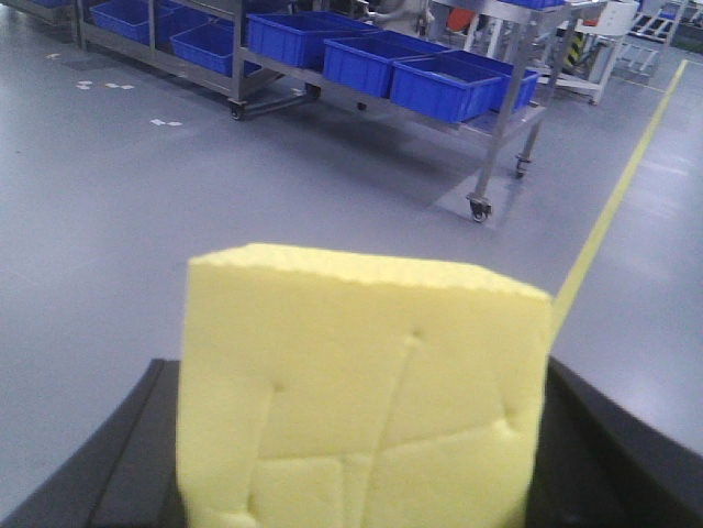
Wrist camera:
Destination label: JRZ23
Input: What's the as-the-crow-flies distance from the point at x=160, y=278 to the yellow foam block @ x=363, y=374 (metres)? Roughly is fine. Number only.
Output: 1.7
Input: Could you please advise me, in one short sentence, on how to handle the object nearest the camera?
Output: Please hold it gently by its sides, as it looks soft and could dent.
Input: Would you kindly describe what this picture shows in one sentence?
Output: A pale yellow block is close to the camera between dark gripper fingers, with a grey floor, a yellow floor line and wheeled metal racks of blue bins behind it.
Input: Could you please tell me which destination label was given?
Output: The label is JRZ23.
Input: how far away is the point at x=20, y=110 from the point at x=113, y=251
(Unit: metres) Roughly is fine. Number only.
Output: 1.3
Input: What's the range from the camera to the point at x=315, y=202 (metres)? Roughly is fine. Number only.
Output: 2.3
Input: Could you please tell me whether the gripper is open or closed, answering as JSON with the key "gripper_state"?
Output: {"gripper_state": "partly open, with dark fingers apart on either side of an object"}
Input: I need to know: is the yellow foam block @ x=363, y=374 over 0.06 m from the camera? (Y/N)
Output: Y
